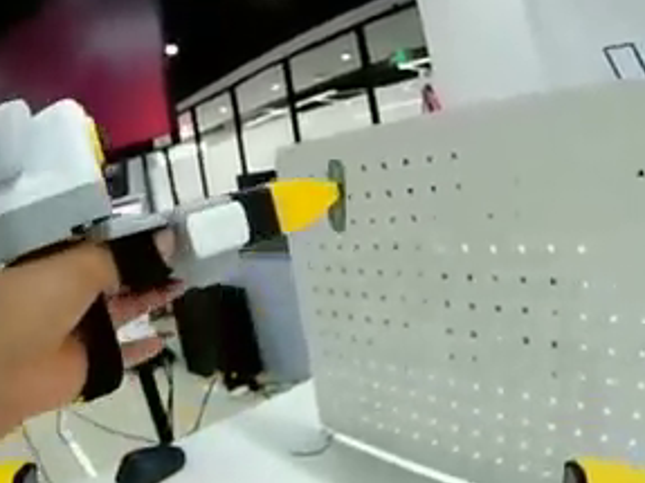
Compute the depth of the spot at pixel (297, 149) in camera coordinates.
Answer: It's 52.1 cm away.
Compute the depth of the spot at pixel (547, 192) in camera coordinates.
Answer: It's 32.2 cm away.
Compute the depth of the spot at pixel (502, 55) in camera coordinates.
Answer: It's 237.9 cm away.
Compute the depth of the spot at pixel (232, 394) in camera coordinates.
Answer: It's 254.3 cm away.
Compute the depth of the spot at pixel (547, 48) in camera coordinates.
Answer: It's 231.9 cm away.
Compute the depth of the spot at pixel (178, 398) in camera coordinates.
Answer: It's 260.6 cm away.
